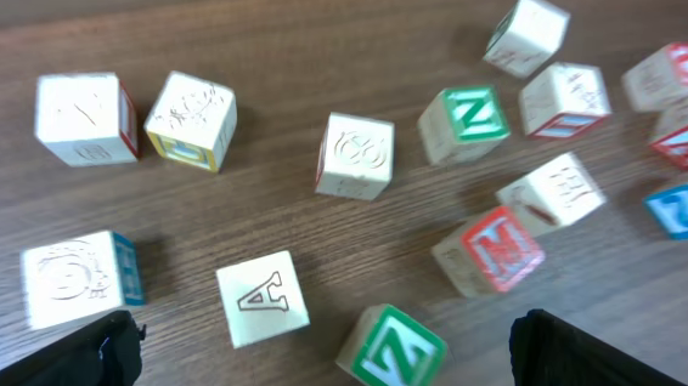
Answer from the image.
distance camera to pixel column 277, row 106 (inches): 8
distance camera to pixel column 173, row 204 (inches): 7
distance camera to pixel column 354, row 140 (inches): 7
distance camera to pixel column 365, row 13 (inches): 10
distance camera to pixel column 268, row 169 (inches): 8
distance camera to pixel column 637, row 328 (inches): 8
